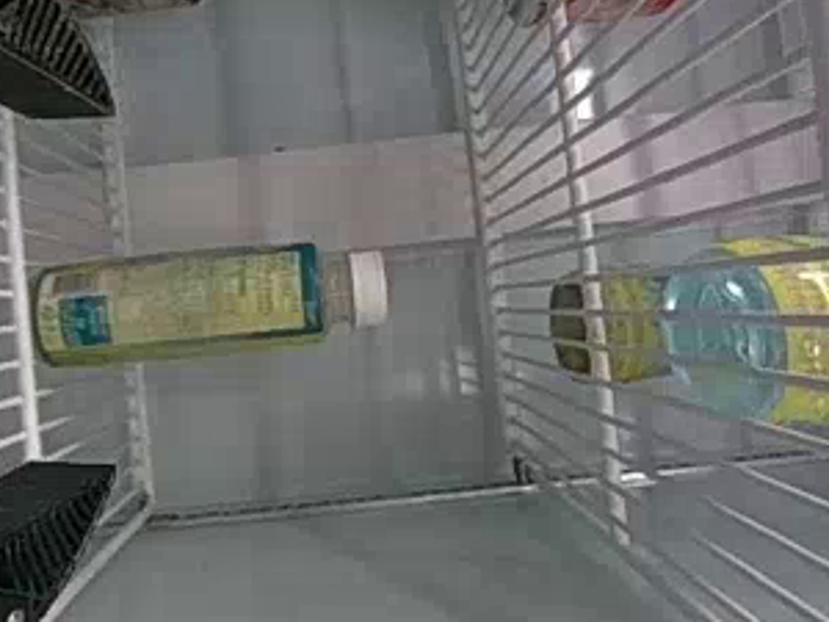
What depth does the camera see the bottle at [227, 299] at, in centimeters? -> About 29.1 cm
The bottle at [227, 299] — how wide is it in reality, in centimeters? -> About 5.0 cm
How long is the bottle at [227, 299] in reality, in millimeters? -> About 176 mm
